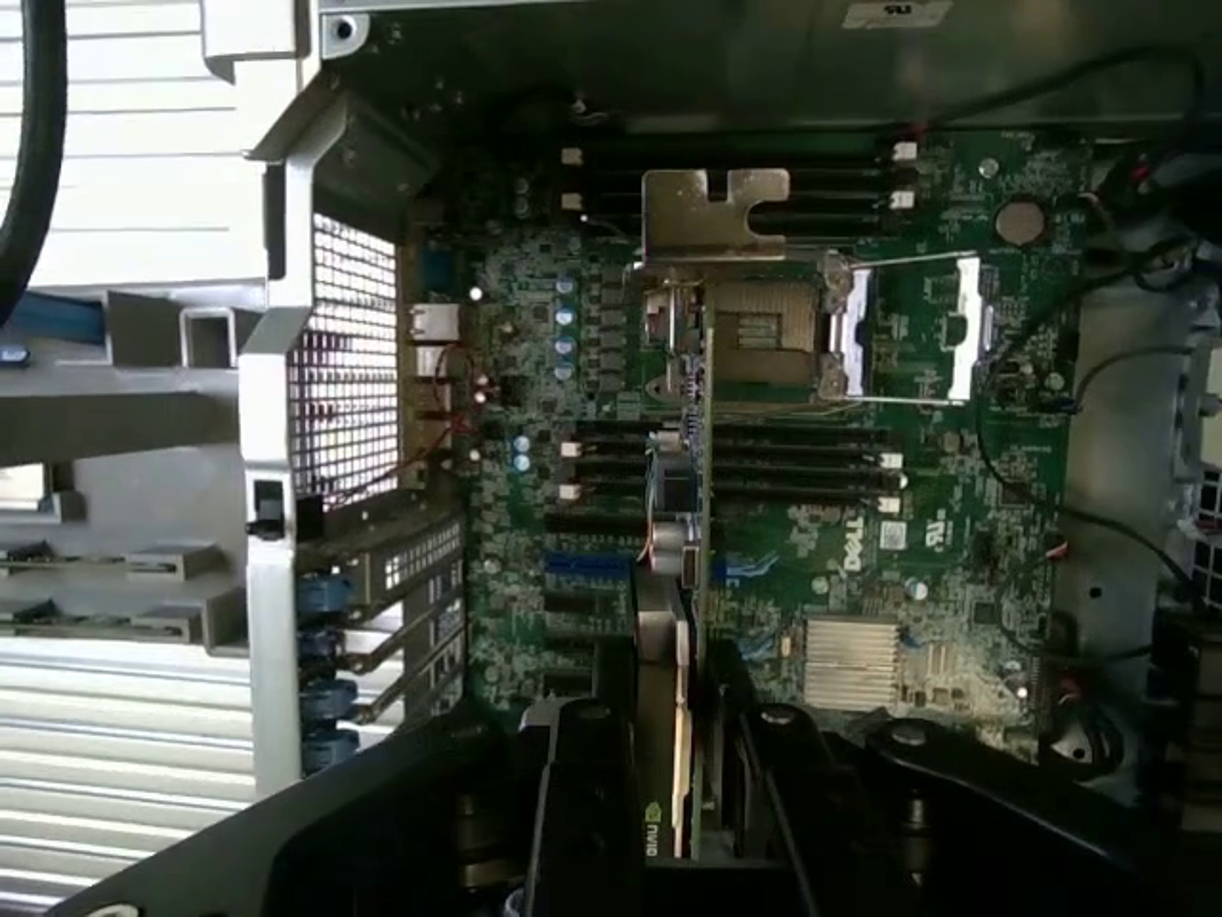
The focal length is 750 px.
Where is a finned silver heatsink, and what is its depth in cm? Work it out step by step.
Location: (854, 667)
Endpoints: (847, 711), (853, 620)
Apparent size = √((853 − 847)² + (711 − 620)²) = 91 px
Physical size ≈ 4.6 cm
Distance from the camera = focal length × physical size ÷ apparent size = 750 × 4.6 ÷ 91 = 37.9 cm
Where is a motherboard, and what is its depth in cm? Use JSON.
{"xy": [917, 556], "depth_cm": 35.3}
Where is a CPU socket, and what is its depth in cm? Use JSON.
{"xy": [772, 337], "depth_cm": 35.2}
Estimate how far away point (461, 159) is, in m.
0.366
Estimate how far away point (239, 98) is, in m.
0.227
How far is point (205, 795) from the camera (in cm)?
44.8
